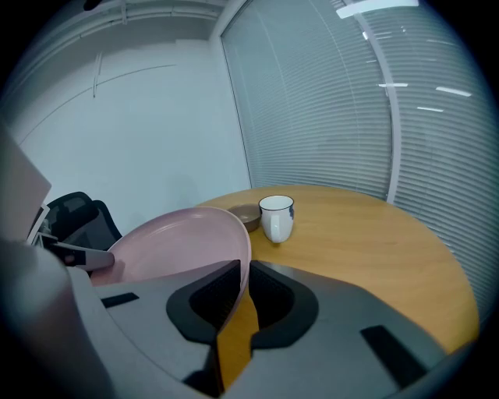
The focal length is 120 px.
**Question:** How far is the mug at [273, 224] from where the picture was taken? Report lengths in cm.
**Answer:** The mug at [273, 224] sits about 21.3 centimetres away.

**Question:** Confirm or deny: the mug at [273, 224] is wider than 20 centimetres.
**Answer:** No

